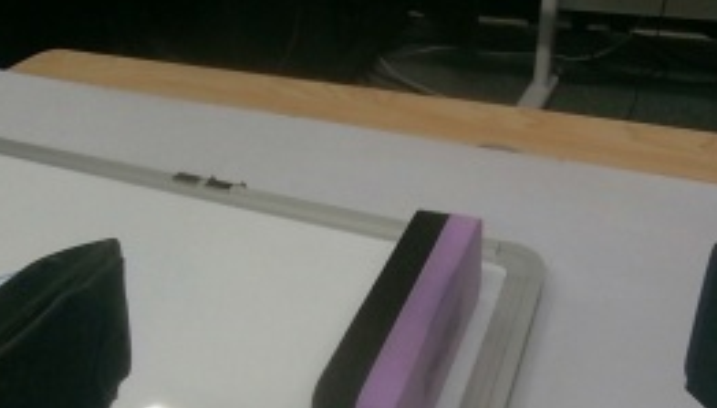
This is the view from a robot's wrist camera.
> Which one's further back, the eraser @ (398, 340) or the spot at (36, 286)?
The eraser @ (398, 340)
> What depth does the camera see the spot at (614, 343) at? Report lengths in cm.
26.6 cm
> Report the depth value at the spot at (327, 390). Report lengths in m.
0.188 m
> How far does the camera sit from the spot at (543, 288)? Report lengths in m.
0.296 m
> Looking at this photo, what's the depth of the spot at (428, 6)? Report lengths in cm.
203.0 cm
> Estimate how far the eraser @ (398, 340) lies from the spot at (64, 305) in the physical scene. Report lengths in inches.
5.7 in
